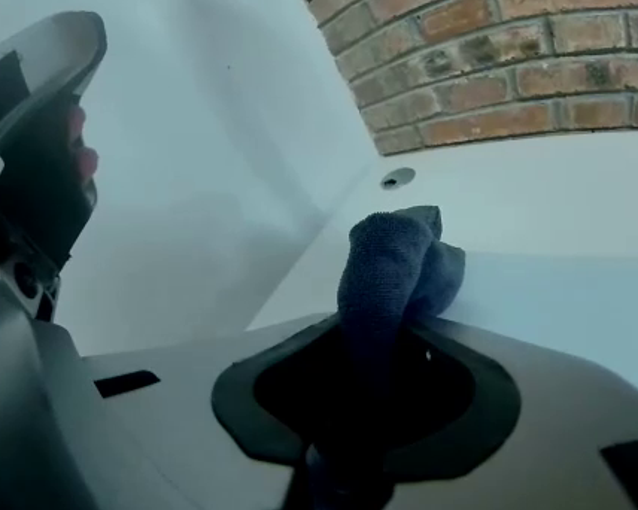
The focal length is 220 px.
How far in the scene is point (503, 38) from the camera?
146 millimetres

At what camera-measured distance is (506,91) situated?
0.203 metres

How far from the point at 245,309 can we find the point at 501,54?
54.4 centimetres

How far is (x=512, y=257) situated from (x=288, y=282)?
0.295 metres

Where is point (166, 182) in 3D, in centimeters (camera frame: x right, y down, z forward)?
(-20.0, -8.2, 26.0)

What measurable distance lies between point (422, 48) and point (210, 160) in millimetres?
367

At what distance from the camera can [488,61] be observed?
186mm

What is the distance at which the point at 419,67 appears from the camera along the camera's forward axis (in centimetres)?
25.9

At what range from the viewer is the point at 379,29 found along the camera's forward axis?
0.789ft

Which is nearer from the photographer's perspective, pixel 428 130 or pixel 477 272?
pixel 477 272

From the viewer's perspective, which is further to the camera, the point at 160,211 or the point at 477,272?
the point at 160,211

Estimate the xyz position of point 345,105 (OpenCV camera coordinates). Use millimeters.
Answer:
(44, -297, 382)

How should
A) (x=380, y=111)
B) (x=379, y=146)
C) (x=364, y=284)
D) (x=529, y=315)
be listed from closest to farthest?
(x=364, y=284)
(x=529, y=315)
(x=380, y=111)
(x=379, y=146)

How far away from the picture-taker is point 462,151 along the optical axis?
310 millimetres

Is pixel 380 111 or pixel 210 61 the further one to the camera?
pixel 380 111

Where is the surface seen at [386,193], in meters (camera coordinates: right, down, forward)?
(0.115, -0.104, 0.359)

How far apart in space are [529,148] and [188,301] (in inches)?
21.62

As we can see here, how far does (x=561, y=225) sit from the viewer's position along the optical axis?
0.488 ft

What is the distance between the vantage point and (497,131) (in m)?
0.262

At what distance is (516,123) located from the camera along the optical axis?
0.229m

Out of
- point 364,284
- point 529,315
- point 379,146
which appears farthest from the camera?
point 379,146

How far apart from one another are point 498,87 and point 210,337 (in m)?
0.576

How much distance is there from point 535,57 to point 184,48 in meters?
0.502
